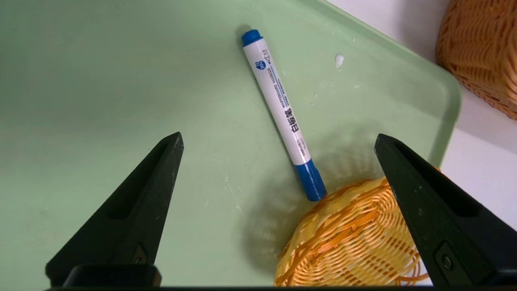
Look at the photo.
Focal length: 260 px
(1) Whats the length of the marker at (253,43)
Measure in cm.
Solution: Somewhere around 14.4 centimeters.
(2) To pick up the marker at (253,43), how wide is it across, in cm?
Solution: It measures about 1.6 centimeters.
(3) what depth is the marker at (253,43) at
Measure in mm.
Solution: Maybe 179 millimeters.
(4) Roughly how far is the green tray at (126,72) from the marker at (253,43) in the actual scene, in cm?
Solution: Approximately 8.6 centimeters.
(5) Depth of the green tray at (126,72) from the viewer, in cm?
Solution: About 16.7 centimeters.
